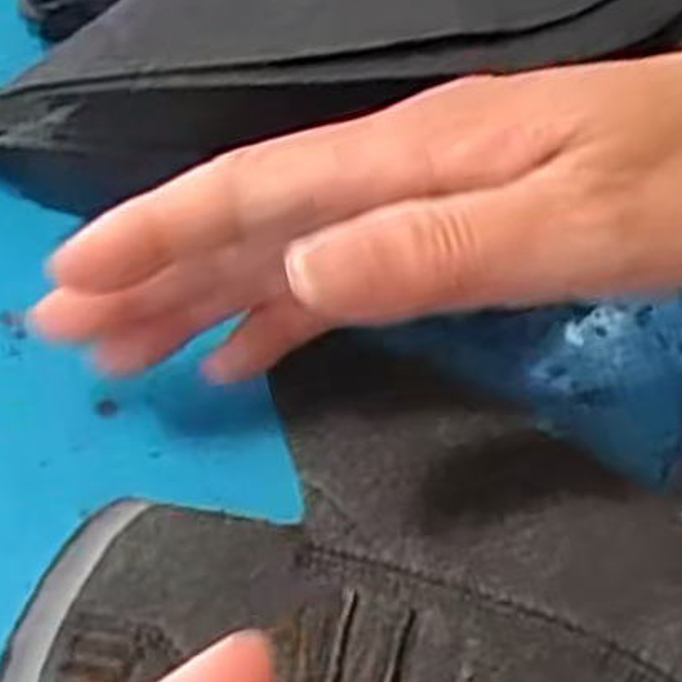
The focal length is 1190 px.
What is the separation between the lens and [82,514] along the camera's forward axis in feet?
0.90

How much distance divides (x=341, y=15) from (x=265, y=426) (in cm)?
10.0

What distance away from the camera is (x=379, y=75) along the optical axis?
0.28 meters

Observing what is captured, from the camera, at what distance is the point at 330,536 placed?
0.27 m

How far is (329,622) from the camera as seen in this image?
257 millimetres

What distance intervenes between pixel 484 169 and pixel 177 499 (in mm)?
104

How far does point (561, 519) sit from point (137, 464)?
10.0cm

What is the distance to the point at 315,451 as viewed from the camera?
0.29 metres

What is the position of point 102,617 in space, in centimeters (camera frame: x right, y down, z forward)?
(-5.2, 6.1, 25.3)

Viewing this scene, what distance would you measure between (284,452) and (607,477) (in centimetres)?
7.5

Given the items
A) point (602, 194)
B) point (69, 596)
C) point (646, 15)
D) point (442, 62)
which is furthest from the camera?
point (646, 15)

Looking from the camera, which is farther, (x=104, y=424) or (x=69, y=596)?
(x=104, y=424)

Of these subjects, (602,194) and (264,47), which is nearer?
(602,194)

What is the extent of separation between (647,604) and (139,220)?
136 millimetres

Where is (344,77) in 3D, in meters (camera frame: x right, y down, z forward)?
(0.000, -0.060, 0.278)

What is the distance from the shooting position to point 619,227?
228 millimetres

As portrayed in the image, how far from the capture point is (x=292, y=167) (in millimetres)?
241

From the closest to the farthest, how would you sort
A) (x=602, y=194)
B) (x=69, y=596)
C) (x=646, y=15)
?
(x=602, y=194) < (x=69, y=596) < (x=646, y=15)

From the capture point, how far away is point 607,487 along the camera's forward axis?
0.28 metres

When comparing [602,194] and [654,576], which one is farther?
[654,576]

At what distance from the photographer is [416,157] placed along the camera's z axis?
239 millimetres

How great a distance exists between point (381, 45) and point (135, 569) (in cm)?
13.3

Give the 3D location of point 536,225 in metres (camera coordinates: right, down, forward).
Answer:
(0.035, -0.021, 0.226)
